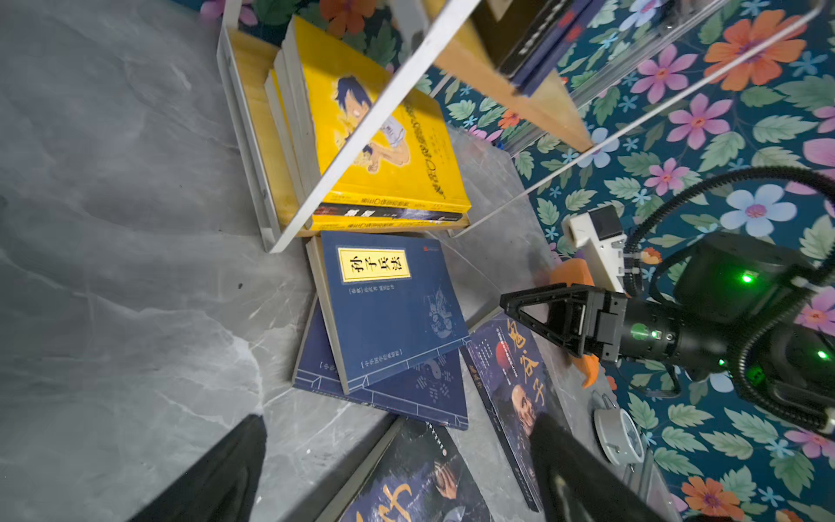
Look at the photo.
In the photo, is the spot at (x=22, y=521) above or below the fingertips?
The spot at (x=22, y=521) appears below the fingertips in the photo.

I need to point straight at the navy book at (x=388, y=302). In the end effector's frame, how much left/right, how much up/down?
It's 0.9 centimeters to the left and 7.6 centimeters down.

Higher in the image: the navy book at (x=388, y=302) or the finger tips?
In the image, the navy book at (x=388, y=302) appears higher than the finger tips.

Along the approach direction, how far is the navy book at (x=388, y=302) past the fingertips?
Looks like 18.3 centimeters.

